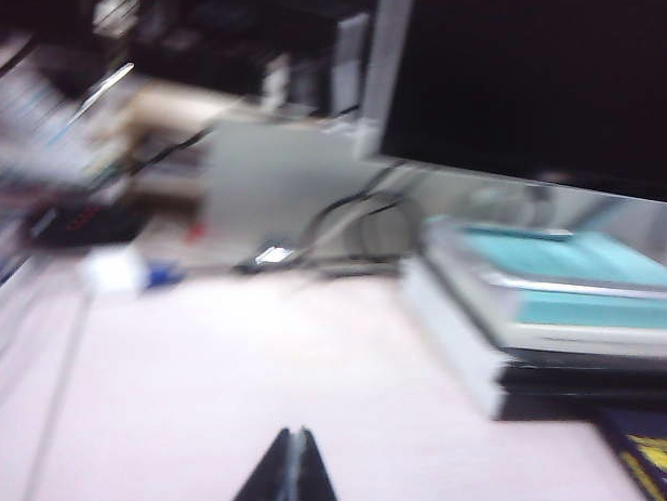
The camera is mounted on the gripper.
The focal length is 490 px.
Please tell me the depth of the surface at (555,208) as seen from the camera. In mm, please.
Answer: 622
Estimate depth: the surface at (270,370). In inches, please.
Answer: 15.2
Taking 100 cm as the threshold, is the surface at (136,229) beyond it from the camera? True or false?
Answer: False.
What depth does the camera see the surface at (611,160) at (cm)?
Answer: 43.0
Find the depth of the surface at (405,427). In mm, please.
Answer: 364
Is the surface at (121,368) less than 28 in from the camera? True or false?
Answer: True.
